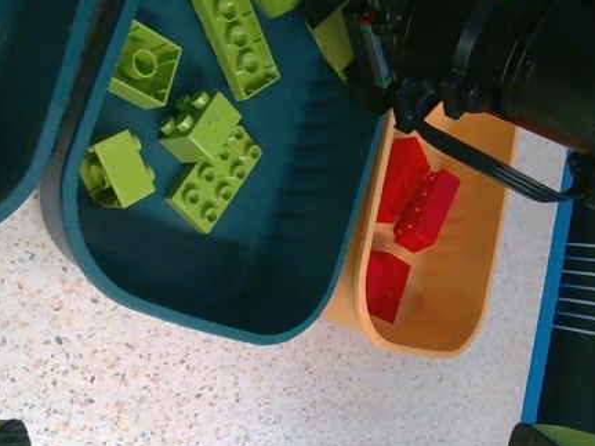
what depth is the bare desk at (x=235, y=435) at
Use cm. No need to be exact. Roughly 34 centimeters.
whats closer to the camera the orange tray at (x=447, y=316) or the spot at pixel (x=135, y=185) The spot at pixel (x=135, y=185).
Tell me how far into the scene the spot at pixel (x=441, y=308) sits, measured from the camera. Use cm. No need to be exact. Roughly 45 centimeters.
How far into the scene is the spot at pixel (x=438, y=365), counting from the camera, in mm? Roughly 512 millimeters.
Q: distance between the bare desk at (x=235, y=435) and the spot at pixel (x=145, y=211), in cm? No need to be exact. Roughly 16 centimeters.
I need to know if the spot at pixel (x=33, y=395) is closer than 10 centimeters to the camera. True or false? False.
